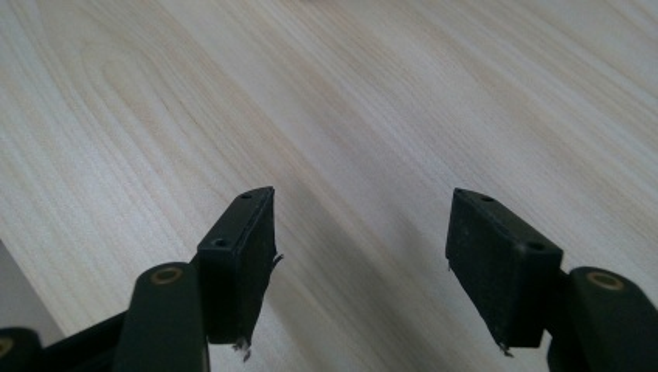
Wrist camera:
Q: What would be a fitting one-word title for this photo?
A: Gripper
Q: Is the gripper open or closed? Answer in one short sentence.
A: The gripper is open.
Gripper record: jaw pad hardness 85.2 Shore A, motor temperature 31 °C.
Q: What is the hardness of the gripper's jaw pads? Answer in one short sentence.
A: The jaw pad hardness is 85.2 Shore A.
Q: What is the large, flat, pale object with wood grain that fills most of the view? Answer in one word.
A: Table
Q: Tell me which of the table at pixel 349,99 and pixel 194,340 sits nearer to the lens.
A: pixel 194,340
